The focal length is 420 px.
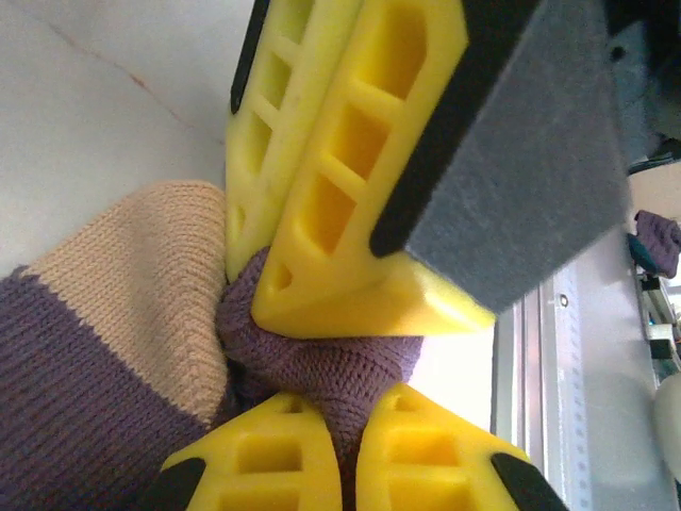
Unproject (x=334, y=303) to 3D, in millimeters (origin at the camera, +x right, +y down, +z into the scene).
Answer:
(-1, 7, 61)

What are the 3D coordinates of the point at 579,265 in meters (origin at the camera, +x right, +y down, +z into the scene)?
(0.221, 0.010, 0.385)

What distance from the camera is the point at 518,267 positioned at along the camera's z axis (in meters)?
0.063

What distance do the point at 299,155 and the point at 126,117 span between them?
0.049 meters

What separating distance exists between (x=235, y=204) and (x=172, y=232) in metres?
0.014

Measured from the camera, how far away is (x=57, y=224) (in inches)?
3.10

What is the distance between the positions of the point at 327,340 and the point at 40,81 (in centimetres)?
7.5

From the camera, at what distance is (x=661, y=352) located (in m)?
0.611

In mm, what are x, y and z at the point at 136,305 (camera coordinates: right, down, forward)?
(-41, 10, 83)

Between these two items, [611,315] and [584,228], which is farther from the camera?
[611,315]

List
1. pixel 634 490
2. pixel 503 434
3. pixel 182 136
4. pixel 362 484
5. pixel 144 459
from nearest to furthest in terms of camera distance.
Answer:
1. pixel 362 484
2. pixel 144 459
3. pixel 182 136
4. pixel 503 434
5. pixel 634 490

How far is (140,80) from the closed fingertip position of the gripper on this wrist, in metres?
0.089

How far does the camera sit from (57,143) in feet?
0.266

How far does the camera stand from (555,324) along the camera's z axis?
0.300m

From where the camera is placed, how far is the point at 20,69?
0.257 feet

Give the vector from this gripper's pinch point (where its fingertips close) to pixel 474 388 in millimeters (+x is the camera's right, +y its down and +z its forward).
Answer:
(60, 26, 98)

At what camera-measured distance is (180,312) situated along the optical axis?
0.269ft

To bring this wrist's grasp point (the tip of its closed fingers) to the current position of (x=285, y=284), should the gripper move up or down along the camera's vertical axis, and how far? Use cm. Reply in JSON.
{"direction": "up", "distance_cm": 3.0}

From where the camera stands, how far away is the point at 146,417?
0.080 metres

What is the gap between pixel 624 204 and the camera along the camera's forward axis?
2.62 inches

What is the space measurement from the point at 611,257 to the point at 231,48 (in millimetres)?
552

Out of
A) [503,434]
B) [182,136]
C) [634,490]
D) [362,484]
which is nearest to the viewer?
[362,484]

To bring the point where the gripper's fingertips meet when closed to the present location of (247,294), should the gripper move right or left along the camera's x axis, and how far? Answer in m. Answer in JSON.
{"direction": "left", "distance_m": 0.019}

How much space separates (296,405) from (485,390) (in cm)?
14.7

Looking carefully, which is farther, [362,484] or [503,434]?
[503,434]

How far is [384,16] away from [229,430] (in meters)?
0.068

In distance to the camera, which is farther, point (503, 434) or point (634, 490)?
point (634, 490)
